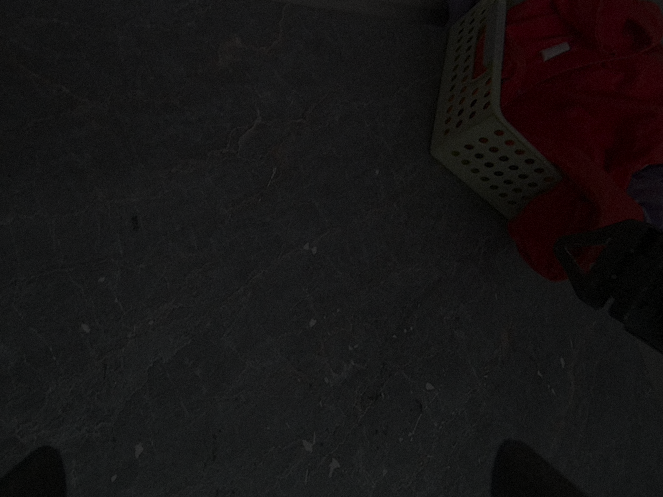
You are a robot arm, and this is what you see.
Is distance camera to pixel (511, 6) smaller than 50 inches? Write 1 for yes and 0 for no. 1
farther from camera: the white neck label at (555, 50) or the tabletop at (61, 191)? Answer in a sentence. The white neck label sits farther back.
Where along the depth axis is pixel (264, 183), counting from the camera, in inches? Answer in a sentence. Its depth is about 13.2 inches.
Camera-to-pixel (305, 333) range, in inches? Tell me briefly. Roughly 12.8 inches.
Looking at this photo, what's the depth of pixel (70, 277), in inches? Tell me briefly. 9.3 inches or so.
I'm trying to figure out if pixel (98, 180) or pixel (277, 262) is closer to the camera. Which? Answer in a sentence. The closer one is pixel (98, 180).
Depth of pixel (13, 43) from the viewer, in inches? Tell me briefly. 9.7 inches or so.
